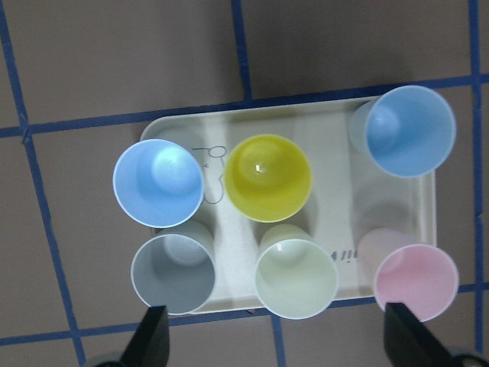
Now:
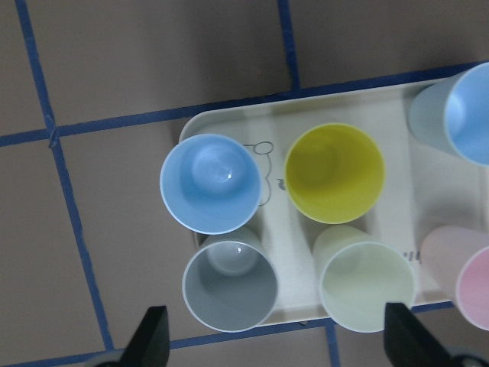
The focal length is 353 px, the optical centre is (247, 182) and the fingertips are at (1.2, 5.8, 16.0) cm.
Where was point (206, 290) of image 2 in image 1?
[159, 278]
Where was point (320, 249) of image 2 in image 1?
[262, 245]
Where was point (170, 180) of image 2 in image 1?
[125, 178]
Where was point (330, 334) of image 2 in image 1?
[275, 322]
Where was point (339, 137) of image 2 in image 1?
[278, 145]
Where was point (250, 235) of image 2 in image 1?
[202, 230]
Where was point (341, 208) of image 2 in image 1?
[275, 208]
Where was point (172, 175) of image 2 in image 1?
[127, 174]
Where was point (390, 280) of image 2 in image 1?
[319, 274]
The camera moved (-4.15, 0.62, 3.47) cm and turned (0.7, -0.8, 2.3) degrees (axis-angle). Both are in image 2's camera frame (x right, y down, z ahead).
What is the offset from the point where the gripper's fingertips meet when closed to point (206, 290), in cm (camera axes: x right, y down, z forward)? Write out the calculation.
Match in image 1: (159, 278)
Lens distortion: small
Without the rotation = (159, 278) rotated by (-0.7, 0.8, -2.3) degrees = (168, 286)
Parallax in x = 168 − 206 = -38 px
Pixels from centre = 168 − 247 = -79 px
Depth = (focal length × move right − pixels from centre × move ahead) / parallax = (353 × (-4.15) − (-79) × 3.47) / (-38) = (-1464.95 − (-274.13)) / (-38) = -1190.82 / (-38) = 31.3 cm
Right of the camera = (x − centre x) × depth / focal length = (206 − 247) × 31.3 / 353 = -3.6 cm
Down from the camera = (y − centre y) × depth / focal length = (290 − 182) × 31.3 / 353 = 9.6 cm
Offset = (right, down, depth) − fingertips = (-3.6, 9.6, 31.3) − (1.2, 5.8, 16.0) = (-4.8, 3.8, 15.3) cm
Is that point where the fingertips would close? no
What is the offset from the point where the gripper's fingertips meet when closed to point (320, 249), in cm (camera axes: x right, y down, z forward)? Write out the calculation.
Match in image 1: (262, 245)
Lens distortion: small
Without the rotation = (262, 245) rotated by (-0.7, 0.8, -2.3) degrees = (270, 249)
Parallax in x = 270 − 320 = -50 px
Pixels from centre = 270 − 247 = 23 px
Depth = (focal length × move right − pixels from centre × move ahead) / parallax = (353 × (-4.15) − 23 × 3.47) / (-50) = (-1464.95 − 79.81) / (-50) = -1544.76 / (-50) = 30.9 cm
Right of the camera = (x − centre x) × depth / focal length = (320 − 247) × 30.9 / 353 = 6.4 cm
Down from the camera = (y − centre y) × depth / focal length = (249 − 182) × 30.9 / 353 = 5.9 cm
Offset = (right, down, depth) − fingertips = (6.4, 5.9, 30.9) − (1.2, 5.8, 16.0) = (5.2, 0.1, 14.9) cm
Is that point where the fingertips would close? no
